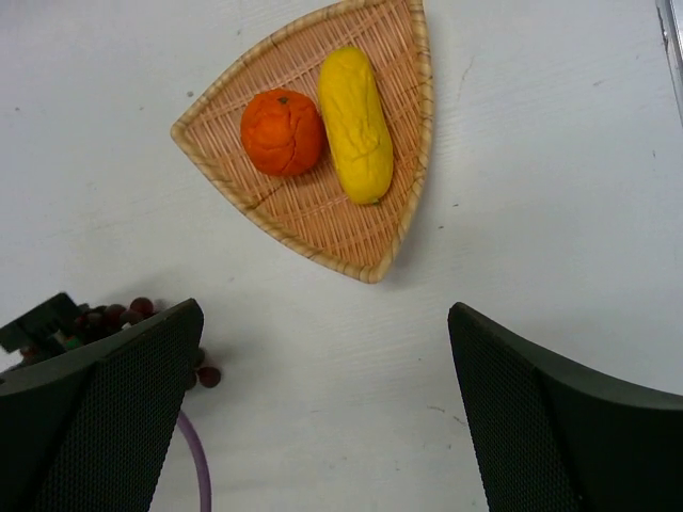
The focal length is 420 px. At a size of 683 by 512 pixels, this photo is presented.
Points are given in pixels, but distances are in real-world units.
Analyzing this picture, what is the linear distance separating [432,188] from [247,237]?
0.177m

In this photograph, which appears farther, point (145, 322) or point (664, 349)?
point (664, 349)

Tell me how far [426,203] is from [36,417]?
32.2 centimetres

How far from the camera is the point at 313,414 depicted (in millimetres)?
400

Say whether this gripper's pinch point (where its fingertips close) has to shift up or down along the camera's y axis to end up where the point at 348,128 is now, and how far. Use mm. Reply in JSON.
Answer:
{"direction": "up", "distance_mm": 115}

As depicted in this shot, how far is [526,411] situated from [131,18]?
48.1 cm

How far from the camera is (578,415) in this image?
67mm

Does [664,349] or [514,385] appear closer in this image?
[514,385]

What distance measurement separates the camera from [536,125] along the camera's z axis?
1.092 ft

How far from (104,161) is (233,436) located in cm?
31.1

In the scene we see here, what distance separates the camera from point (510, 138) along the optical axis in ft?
1.109

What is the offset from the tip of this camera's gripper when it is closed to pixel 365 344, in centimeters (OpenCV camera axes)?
(2.8, 5.8, 23.2)

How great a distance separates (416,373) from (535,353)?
289mm

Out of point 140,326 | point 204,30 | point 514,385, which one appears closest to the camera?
point 514,385

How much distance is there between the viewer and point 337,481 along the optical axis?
401mm

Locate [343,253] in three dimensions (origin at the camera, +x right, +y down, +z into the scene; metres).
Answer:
(0.001, -0.007, 0.333)

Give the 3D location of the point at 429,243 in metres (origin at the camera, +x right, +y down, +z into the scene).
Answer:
(0.076, -0.016, 0.360)

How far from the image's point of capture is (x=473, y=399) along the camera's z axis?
0.121m

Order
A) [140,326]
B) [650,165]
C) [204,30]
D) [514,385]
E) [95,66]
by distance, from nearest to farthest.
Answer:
[514,385] → [140,326] → [650,165] → [204,30] → [95,66]

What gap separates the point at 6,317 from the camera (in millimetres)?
473

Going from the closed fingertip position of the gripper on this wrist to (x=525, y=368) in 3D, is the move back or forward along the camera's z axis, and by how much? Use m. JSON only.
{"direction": "back", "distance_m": 0.062}

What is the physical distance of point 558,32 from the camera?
323 millimetres

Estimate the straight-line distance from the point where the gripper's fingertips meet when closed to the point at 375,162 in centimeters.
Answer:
18.8

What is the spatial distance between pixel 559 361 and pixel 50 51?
21.28 inches

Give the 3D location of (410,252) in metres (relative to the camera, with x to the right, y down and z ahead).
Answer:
(0.060, -0.009, 0.365)

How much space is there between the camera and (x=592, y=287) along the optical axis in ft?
1.099
